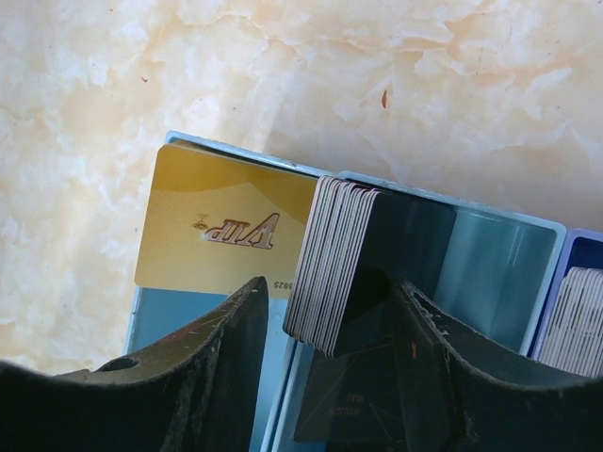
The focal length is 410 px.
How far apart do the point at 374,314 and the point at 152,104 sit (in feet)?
0.635

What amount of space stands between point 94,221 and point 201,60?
0.125 m

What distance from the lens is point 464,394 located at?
6.2cm

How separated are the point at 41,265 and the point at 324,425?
0.232 m

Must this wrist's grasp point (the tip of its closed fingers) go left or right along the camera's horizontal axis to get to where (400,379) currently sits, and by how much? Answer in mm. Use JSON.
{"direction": "right", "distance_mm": 21}

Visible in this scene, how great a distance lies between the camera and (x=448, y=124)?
0.634ft

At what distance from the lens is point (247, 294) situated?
0.123 metres

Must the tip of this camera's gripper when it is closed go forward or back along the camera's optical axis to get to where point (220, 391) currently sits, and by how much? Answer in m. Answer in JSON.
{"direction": "back", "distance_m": 0.061}

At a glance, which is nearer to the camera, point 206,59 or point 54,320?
point 206,59

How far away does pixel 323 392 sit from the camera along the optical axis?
6.59 inches

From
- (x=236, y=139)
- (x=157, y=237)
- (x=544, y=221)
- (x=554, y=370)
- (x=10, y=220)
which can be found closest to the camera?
(x=554, y=370)

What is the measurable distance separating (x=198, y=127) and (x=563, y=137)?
0.193 m

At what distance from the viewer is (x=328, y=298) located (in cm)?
13.1

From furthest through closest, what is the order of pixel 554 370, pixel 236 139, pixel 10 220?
pixel 10 220 > pixel 236 139 > pixel 554 370

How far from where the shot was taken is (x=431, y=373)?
8.3 centimetres

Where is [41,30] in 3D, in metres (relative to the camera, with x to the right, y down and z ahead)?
(-0.171, -0.129, 0.284)

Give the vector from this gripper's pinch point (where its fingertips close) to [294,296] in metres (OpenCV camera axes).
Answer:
(-0.012, 0.002, -0.011)

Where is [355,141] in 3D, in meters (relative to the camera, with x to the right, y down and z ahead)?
(0.028, -0.044, 0.211)

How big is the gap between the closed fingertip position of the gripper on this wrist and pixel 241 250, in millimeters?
41

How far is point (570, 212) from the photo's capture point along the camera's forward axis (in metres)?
0.175

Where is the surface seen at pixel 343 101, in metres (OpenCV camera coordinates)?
(0.022, -0.065, 0.212)

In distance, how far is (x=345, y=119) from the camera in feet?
0.696

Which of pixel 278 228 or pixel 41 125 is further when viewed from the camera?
pixel 41 125

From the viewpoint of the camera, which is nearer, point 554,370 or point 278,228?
point 554,370

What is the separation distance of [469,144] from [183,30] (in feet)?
0.580

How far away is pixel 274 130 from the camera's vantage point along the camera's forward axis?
0.744 ft
